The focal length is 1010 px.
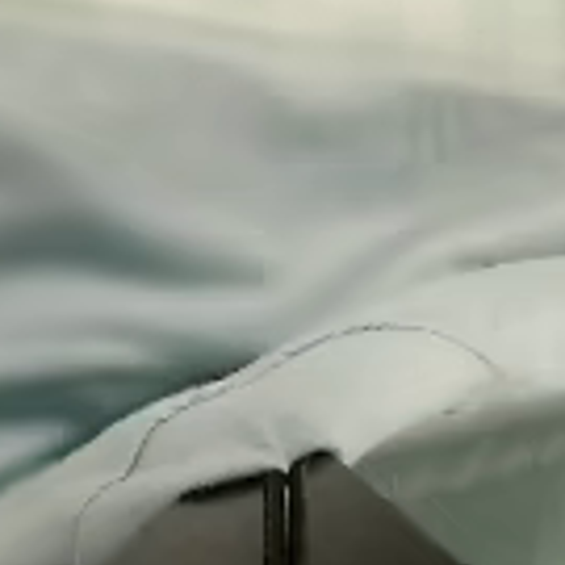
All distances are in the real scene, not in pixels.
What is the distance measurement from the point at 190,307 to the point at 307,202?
0.232ft

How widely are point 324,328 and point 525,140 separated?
0.163 meters

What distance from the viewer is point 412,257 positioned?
0.445 metres

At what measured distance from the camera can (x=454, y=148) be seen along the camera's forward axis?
1.519 feet

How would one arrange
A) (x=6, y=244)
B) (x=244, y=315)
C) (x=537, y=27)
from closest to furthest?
(x=6, y=244) < (x=244, y=315) < (x=537, y=27)

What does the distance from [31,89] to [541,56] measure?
0.930ft

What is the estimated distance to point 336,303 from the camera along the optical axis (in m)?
0.415

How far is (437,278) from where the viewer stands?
458 mm

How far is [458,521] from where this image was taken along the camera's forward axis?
46.4cm

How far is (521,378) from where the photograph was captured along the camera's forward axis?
19.52 inches

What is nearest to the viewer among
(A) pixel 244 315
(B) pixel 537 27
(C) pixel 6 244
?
(C) pixel 6 244

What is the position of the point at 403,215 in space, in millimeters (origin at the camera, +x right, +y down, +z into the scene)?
(53, -29, 440)

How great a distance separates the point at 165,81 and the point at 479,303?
196 mm

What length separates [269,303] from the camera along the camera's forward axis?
15.37 inches

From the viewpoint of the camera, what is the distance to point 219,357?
0.375 metres

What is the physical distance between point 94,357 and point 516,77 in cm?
26.8

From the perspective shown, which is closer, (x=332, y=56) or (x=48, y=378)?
(x=48, y=378)

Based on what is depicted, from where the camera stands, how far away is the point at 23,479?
12.56 inches

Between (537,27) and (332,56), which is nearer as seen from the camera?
(332,56)

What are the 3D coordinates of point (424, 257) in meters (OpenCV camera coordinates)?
(0.064, -0.011, 0.451)

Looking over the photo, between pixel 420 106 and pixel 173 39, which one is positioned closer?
pixel 173 39

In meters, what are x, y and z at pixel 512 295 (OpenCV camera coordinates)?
(0.113, 0.006, 0.493)

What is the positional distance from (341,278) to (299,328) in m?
0.031
